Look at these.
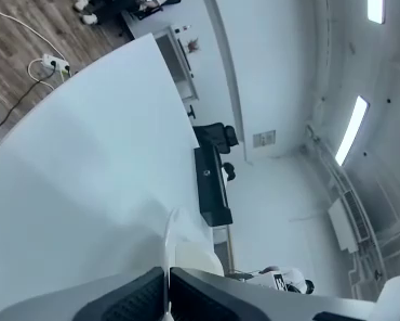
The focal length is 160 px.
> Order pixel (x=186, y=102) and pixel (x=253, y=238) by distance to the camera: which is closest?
pixel (x=186, y=102)
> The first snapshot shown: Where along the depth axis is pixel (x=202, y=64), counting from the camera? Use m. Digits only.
2.8
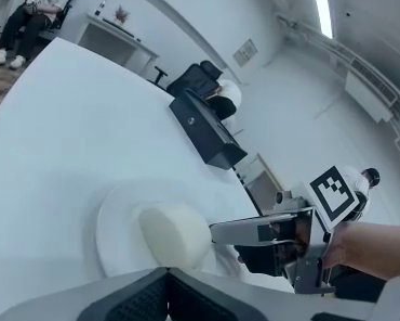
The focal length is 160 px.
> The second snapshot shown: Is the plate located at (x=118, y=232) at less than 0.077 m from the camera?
No
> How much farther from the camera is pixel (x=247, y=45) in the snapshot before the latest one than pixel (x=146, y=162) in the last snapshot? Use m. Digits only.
2.4
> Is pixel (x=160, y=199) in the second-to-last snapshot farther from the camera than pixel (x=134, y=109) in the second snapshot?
No
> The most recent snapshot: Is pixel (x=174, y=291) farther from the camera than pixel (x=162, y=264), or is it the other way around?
pixel (x=162, y=264)
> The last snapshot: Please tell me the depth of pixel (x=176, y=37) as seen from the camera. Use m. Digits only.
2.7
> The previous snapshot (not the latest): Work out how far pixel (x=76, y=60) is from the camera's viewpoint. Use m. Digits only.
1.1
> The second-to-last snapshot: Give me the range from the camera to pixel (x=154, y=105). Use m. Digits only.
0.3
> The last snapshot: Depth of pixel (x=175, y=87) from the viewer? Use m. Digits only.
2.2
